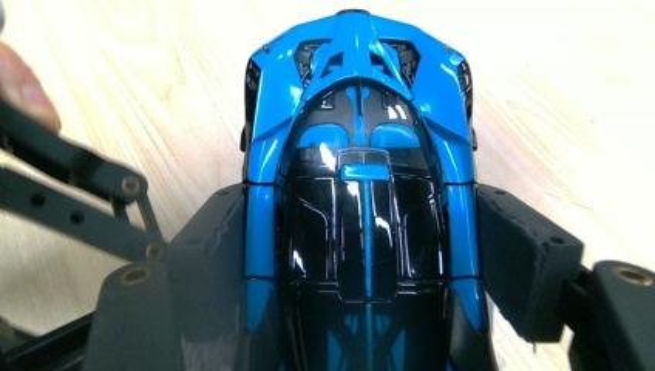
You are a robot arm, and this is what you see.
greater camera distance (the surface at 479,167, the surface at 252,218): The surface at 479,167
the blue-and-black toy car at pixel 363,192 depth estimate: 0.079 m
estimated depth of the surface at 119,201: 0.104 m
